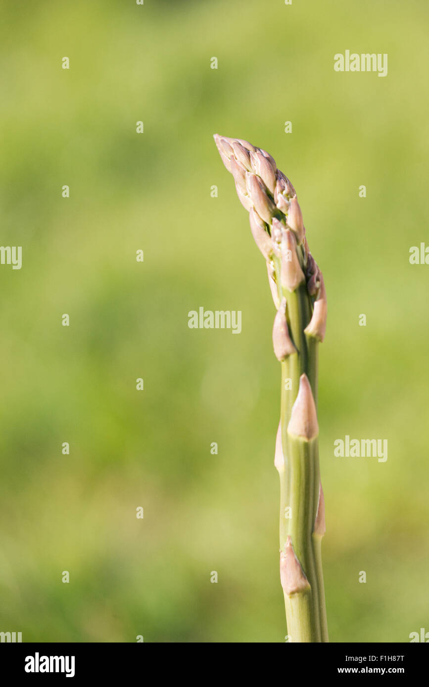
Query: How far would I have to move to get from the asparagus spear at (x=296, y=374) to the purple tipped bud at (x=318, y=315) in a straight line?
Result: 0.018 m.
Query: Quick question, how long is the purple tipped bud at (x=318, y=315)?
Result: 0.019 m.
